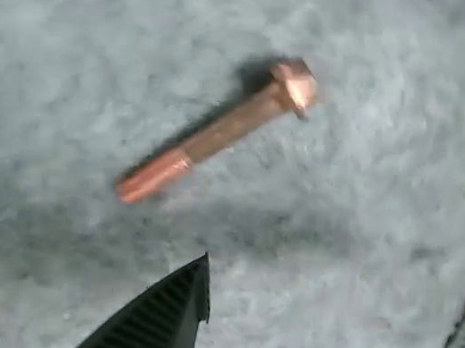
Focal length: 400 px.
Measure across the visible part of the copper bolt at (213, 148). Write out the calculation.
Physical size ≈ 6.7 cm
Opposite edges: (156, 192), (311, 74)
Size in pixels = √((311 - 156)² + (192 - 74)²) = 195 px
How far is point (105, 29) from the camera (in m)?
0.130
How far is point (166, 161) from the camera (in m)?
0.141
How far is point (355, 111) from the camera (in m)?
0.134
